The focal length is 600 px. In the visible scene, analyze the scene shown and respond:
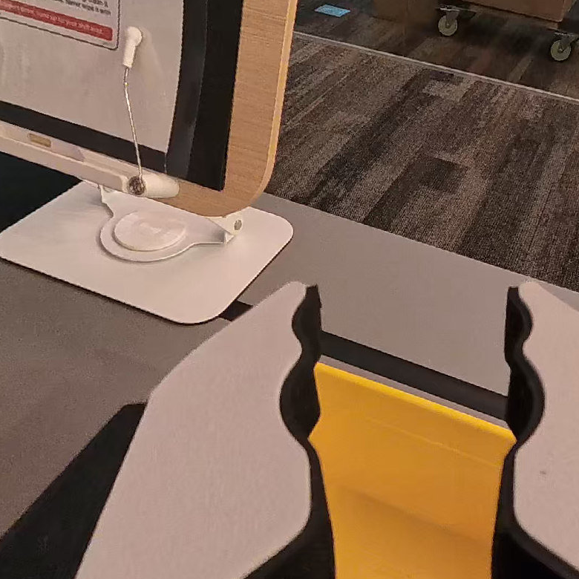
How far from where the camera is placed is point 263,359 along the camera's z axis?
106 millimetres

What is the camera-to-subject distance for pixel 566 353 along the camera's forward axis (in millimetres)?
95

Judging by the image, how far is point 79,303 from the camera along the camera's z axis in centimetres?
54.4

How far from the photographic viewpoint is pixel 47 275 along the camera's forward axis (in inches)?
22.51

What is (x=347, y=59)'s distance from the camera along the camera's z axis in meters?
2.82

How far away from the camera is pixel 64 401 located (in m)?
0.47

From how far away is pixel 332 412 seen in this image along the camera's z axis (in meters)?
0.36

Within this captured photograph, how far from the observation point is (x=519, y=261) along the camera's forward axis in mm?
1673

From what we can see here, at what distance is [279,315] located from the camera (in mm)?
118
